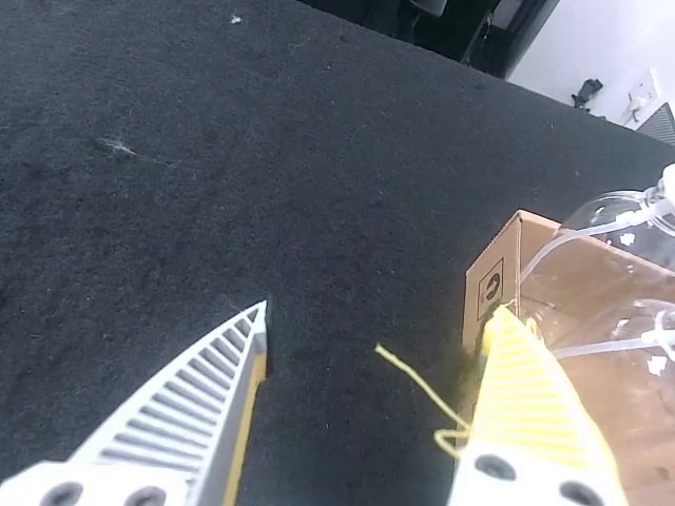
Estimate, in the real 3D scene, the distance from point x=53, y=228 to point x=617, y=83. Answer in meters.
Best guess: 1.675 meters.
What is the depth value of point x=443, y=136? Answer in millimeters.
Maybe 313 millimeters.
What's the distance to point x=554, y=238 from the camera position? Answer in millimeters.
The camera is 189 millimeters from point x=554, y=238.
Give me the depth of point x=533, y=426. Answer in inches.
The camera is 3.4 inches from point x=533, y=426.
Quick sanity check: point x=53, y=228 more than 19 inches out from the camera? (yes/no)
no
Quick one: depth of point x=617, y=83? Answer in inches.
Point x=617, y=83 sits about 57.4 inches away.
